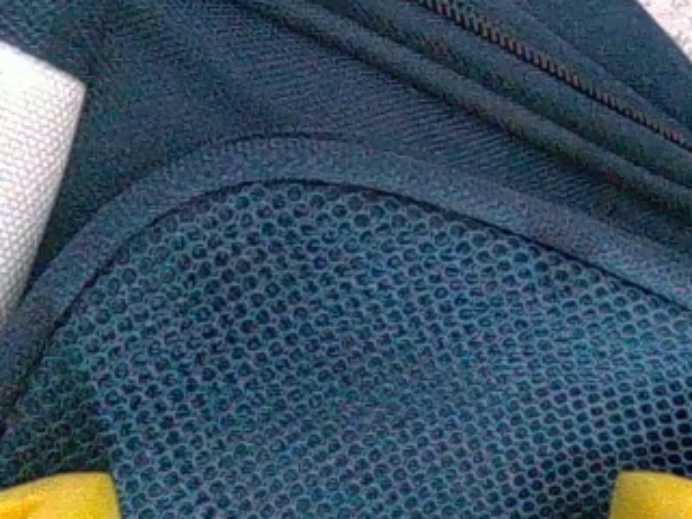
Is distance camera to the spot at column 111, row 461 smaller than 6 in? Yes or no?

yes

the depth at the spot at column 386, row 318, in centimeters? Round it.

10 cm from the camera.

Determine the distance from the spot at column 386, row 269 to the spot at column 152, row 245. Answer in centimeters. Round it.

3 cm or so.

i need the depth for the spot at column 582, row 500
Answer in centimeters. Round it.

Around 11 cm.

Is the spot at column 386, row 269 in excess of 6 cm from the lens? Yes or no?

yes

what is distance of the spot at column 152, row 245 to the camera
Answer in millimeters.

Close to 93 mm.

